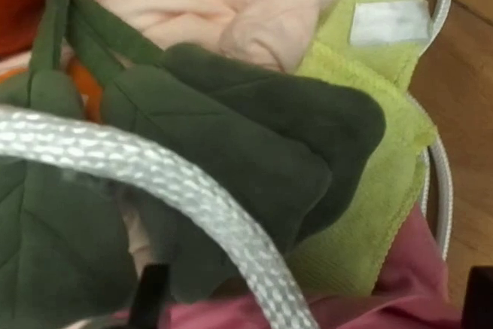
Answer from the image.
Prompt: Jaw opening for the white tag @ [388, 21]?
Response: About 1.7 cm.

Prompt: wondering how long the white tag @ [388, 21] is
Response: About 3.3 cm.

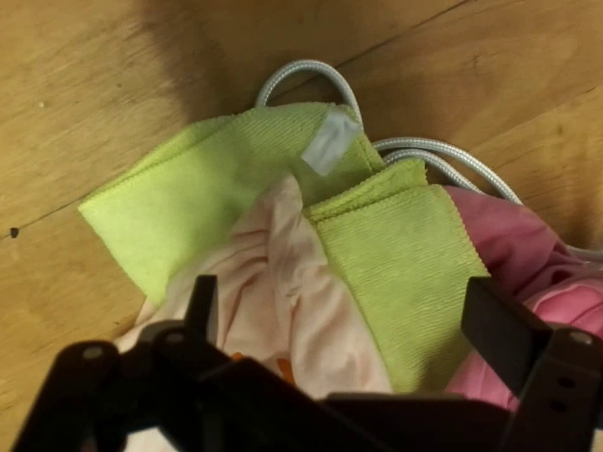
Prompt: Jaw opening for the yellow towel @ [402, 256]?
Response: About 6.4 cm.

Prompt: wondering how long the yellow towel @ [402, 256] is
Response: About 10.4 cm.

